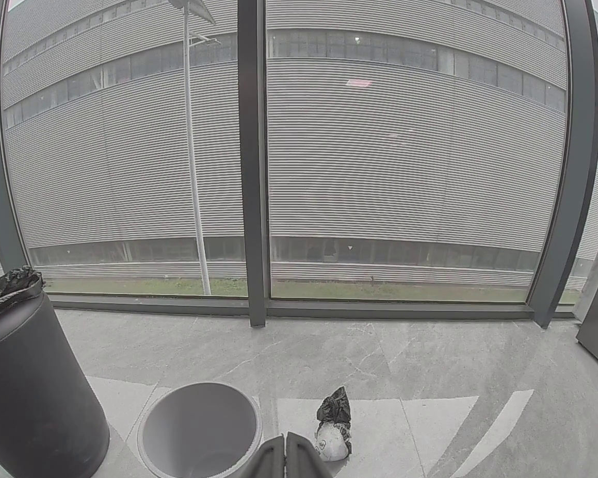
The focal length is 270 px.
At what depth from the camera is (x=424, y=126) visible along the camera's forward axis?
96.1 cm

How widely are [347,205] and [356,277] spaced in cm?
30.8

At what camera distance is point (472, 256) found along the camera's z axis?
1.11m

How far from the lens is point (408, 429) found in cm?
58.5

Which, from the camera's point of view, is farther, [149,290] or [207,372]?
[149,290]

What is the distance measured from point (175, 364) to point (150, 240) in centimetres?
57.2

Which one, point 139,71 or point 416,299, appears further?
point 416,299

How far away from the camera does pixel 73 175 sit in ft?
3.24

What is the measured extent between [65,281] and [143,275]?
1.727ft

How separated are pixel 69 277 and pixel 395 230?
5.318 ft

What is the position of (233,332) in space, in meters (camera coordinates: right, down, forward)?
(-0.260, 0.367, 0.998)

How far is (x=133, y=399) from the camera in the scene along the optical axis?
2.035 feet

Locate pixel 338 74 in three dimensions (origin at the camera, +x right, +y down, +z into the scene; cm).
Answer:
(14.2, -59.0, 90.7)

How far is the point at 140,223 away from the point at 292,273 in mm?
706

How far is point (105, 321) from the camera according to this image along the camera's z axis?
39.30 inches

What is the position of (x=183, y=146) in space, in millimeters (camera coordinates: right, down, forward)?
(-436, -372, 986)

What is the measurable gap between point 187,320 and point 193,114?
83.4 cm

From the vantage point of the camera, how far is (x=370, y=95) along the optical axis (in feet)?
3.05

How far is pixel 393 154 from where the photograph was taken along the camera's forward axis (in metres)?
0.99

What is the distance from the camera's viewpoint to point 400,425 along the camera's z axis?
598mm
